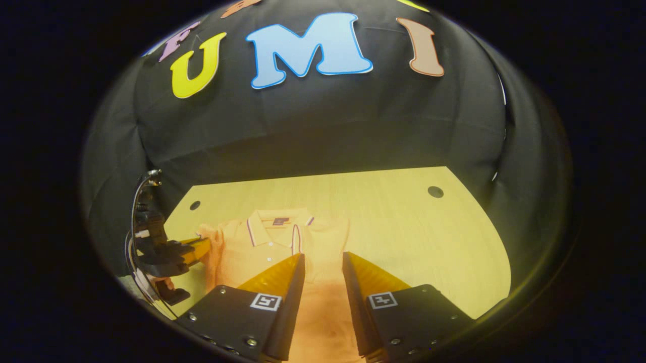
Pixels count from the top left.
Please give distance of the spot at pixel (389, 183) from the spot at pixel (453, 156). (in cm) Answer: 31.8
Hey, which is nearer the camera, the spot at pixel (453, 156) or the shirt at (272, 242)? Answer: shirt at (272, 242)
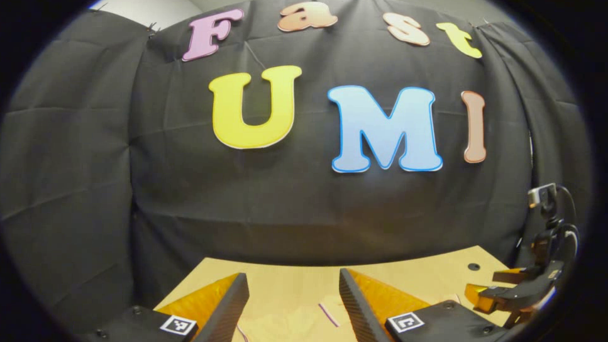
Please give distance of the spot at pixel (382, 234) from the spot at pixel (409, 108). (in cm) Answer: 53.3
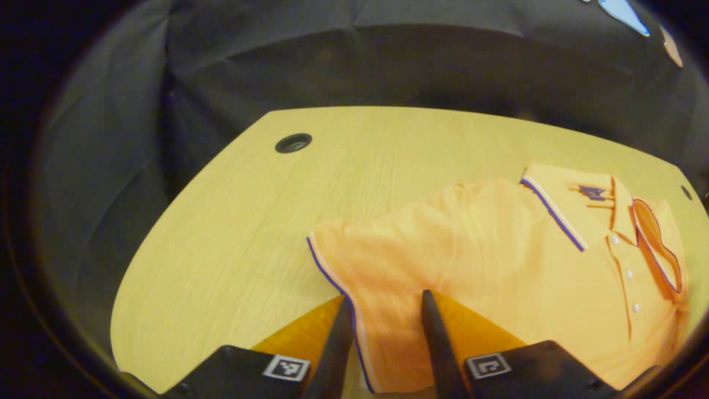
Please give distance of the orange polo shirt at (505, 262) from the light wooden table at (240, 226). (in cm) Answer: 24.7
